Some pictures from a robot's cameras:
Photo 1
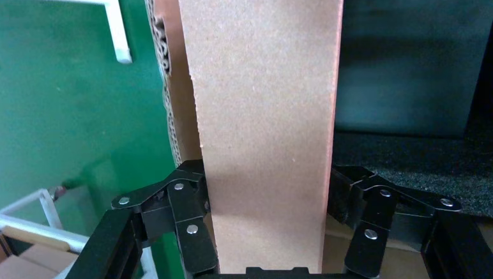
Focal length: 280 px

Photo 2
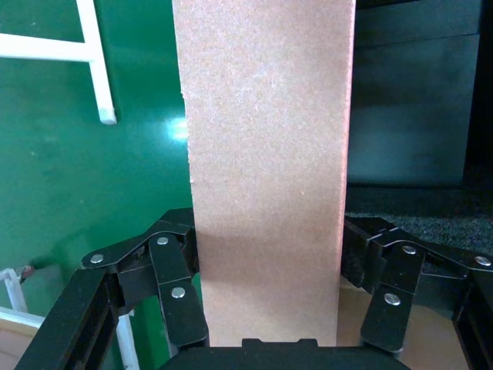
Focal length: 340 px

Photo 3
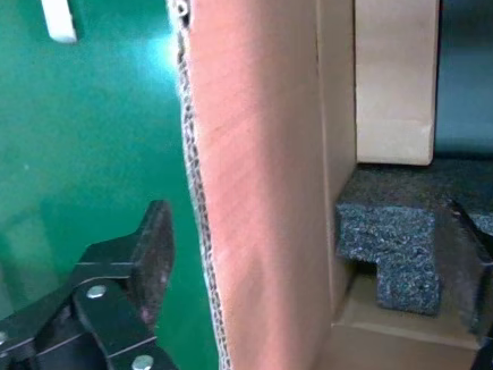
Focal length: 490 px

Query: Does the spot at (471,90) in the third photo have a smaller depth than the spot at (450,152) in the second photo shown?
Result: Yes
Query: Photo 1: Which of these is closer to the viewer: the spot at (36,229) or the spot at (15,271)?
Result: spot at (15,271)
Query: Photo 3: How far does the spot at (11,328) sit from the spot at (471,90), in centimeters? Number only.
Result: 32.5
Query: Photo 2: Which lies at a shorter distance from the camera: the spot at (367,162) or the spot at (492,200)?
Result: spot at (492,200)
